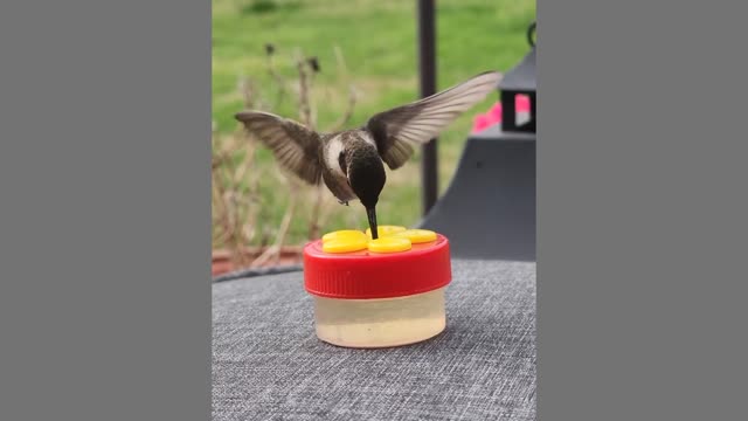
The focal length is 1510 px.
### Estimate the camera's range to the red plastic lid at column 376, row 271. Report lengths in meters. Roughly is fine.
About 0.60 meters from the camera.

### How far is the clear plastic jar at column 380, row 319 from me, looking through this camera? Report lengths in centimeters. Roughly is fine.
I'd say 61 centimeters.

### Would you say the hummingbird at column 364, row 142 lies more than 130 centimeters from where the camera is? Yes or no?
No

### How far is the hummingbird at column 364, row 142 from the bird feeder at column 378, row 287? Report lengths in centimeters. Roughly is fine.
My estimate is 6 centimeters.

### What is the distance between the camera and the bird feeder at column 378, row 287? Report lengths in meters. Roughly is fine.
It's 0.60 meters away.

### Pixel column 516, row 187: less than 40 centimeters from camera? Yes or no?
No

